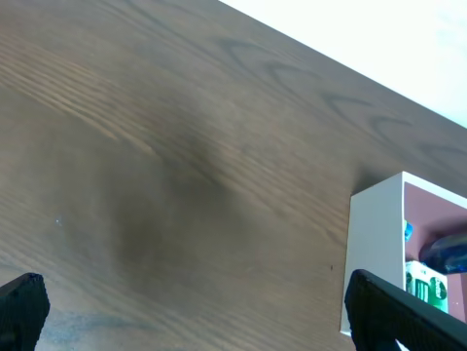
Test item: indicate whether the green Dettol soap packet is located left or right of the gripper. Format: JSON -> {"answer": "right"}
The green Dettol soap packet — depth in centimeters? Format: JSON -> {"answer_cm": 39.7}
